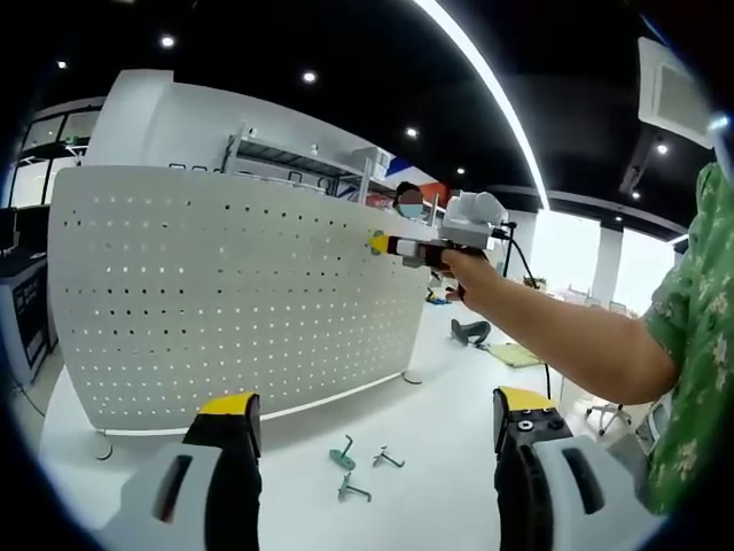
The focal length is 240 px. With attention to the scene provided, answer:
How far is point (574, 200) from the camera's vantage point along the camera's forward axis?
3303mm

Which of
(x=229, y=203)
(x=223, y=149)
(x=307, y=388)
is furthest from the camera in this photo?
(x=223, y=149)

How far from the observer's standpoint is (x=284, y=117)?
229.4cm

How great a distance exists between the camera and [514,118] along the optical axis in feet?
5.516

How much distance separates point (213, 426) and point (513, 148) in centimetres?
420.0

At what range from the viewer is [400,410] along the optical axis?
0.443m

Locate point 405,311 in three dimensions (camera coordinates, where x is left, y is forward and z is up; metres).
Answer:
(-0.072, 0.532, -0.067)

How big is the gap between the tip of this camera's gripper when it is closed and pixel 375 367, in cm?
41.2

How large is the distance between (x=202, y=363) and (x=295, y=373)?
6.22 inches

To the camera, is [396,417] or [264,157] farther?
[264,157]

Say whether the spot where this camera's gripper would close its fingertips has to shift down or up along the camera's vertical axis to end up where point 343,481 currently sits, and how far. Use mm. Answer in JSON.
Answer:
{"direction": "down", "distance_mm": 222}

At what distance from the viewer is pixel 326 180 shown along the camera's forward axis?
293.9 centimetres

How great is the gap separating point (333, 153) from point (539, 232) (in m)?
4.832

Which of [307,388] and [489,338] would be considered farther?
[489,338]

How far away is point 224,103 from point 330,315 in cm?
284.8

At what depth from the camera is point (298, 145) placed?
2539mm

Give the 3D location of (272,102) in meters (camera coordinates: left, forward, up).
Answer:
(1.191, 2.117, 2.118)

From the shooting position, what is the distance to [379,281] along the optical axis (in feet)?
1.481

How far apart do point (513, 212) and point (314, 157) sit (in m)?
5.059

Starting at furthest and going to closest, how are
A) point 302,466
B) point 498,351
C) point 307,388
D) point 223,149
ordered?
point 223,149, point 498,351, point 307,388, point 302,466

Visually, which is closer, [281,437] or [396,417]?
[281,437]

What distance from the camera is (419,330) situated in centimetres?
95.6

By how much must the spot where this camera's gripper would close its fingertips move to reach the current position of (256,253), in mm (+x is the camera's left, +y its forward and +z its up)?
(145, 158, 86)

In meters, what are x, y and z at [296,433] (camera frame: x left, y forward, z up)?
(0.126, 0.329, -0.250)

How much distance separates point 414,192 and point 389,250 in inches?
63.25

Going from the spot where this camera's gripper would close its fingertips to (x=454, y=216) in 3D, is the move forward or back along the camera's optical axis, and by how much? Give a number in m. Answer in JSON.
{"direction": "forward", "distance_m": 0.171}

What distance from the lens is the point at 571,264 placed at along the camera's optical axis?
408.1cm
